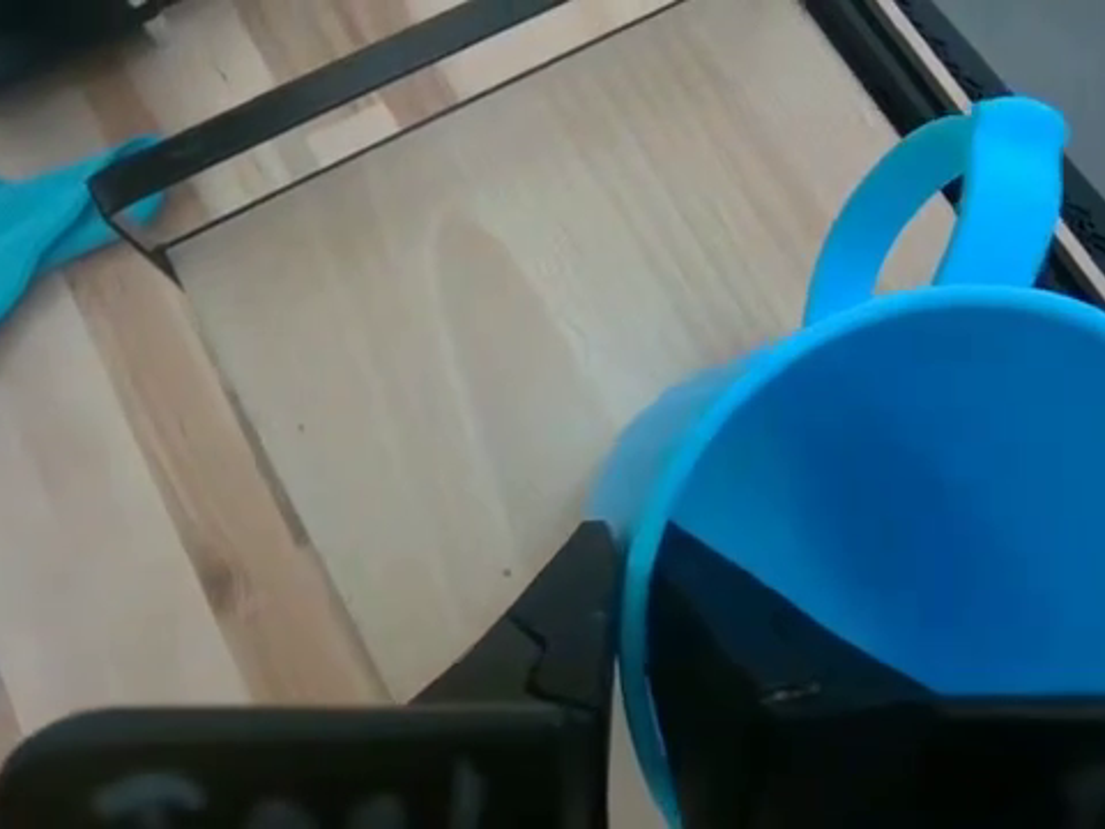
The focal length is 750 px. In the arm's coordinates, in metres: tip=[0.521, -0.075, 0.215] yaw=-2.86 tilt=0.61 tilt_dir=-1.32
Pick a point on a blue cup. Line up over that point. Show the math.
Blue cup: at (965, 464)
Spot straight below the gripper: (584, 571)
Error right in the image ≈ 0.062 m
Error up in the image ≈ 0.016 m
Image right, in the arm's axes = (cos(yaw), sin(yaw)) = (cos(-2.86), sin(-2.86)) = (-0.961, -0.278)
Image up, in the arm's axes = (-sin(yaw), cos(yaw)) = (0.278, -0.961)
Move = error right × image right + error up × image up = 0.062 × (-0.961, -0.278) + 0.016 × (0.278, -0.961) = (-0.055, -0.033) m
New position = tip + move = (0.521, -0.075) + (-0.055, -0.033) = (0.466, -0.108) m
Length of the move = √((-0.055)² + (-0.033)²) = 0.064 m
Lined up already (within 0.02 m)? 0.064 ≥ 0.02, so no
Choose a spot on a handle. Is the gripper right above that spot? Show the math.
Handle: at (995, 148)
Spot straight below the gripper: (584, 571)
Error right in the image ≈ 0.057 m
Error up in the image ≈ 0.059 m
Image right, in the arm's axes = (cos(yaw), sin(yaw)) = (cos(-2.86), sin(-2.86)) = (-0.961, -0.278)
Image up, in the arm's axes = (-sin(yaw), cos(yaw)) = (0.278, -0.961)
Move = error right × image right + error up × image up = 0.057 × (-0.961, -0.278) + 0.059 × (0.278, -0.961) = (-0.038, -0.073) m
New position = tip + move = (0.521, -0.075) + (-0.038, -0.073) = (0.483, -0.148) m
Length of the move = √((-0.038)² + (-0.073)²) = 0.082 m
Lined up (within 0.02 m)? 0.082 ≥ 0.02, so no
